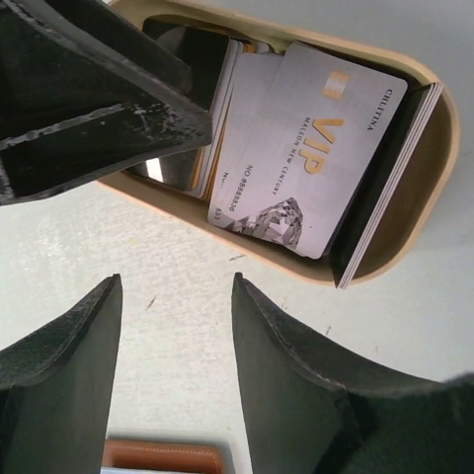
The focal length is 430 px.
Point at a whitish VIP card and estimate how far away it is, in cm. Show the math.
Pixel: (291, 173)
Endpoints: (252, 235), (341, 59)
Apparent span = sqrt((341 - 252)**2 + (235 - 59)**2) = 197 px
True span ~ 8.8 cm
Distance = focal length * true span / apparent span = 430 * 8.8 / 197 = 19.2 cm
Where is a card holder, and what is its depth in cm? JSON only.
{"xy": [431, 163], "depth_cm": 17.1}
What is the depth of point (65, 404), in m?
0.075
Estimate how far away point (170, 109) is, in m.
0.153
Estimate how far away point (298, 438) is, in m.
0.067
